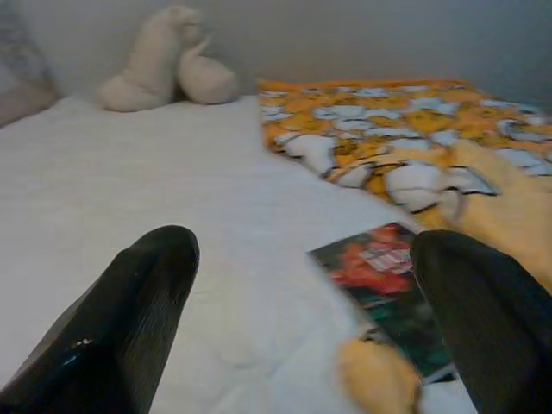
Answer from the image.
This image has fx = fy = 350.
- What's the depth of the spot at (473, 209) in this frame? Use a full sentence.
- From the lens, the spot at (473, 209) is about 396 mm away.
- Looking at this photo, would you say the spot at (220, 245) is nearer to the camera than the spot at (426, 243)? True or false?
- false
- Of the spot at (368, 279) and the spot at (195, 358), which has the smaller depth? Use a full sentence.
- Of the spot at (368, 279) and the spot at (195, 358), nearest the camera position is the spot at (195, 358).
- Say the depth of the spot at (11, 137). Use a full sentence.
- The depth of the spot at (11, 137) is 916 mm.
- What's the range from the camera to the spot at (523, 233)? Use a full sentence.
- Along the camera's viewing axis, the spot at (523, 233) is 357 mm out.
